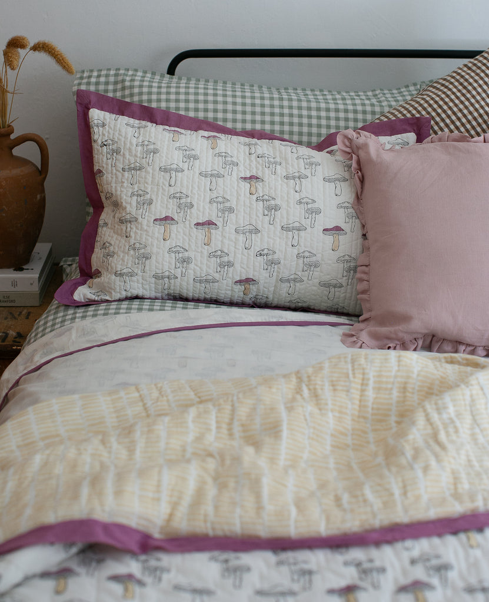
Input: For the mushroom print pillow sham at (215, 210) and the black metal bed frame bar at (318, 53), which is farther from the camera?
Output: The black metal bed frame bar.
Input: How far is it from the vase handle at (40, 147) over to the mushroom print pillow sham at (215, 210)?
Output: 0.5 m.
